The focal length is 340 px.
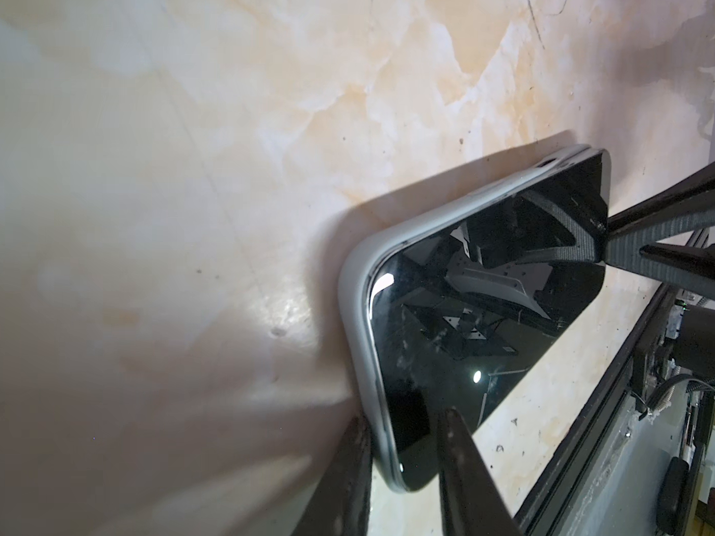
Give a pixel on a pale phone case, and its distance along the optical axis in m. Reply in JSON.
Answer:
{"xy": [357, 288], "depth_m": 0.081}

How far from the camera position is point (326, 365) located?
0.09m

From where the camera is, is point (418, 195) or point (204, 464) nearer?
point (204, 464)

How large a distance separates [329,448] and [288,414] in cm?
1.8

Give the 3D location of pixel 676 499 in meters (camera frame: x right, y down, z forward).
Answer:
(0.481, 0.328, 0.481)

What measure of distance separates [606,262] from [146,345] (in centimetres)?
18.6

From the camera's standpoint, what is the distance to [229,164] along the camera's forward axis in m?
0.07

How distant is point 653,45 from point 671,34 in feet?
0.18

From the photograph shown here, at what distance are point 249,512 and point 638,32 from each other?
295mm

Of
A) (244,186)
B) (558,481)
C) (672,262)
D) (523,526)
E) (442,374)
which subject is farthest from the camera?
(558,481)

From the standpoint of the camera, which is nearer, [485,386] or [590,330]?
[485,386]

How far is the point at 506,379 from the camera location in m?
0.12

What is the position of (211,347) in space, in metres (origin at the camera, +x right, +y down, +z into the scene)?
(-0.028, 0.014, 0.074)

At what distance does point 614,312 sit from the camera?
0.781 ft

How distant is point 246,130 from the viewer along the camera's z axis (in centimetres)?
6.9

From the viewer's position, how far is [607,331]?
234 mm

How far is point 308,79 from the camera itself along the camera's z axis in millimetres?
74

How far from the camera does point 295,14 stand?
0.07 m
